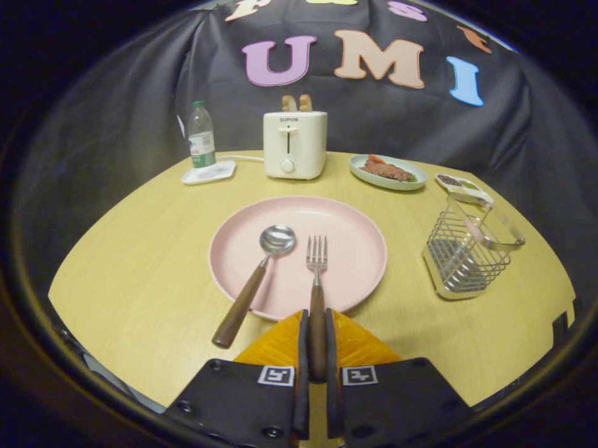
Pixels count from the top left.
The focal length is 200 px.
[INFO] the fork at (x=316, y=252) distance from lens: 23.6 cm
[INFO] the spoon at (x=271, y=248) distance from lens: 23.7 cm
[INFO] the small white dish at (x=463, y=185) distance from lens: 44.7 cm
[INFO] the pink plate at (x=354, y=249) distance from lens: 24.0 cm
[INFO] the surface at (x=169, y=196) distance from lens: 39.4 cm
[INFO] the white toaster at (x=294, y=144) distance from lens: 37.0 cm
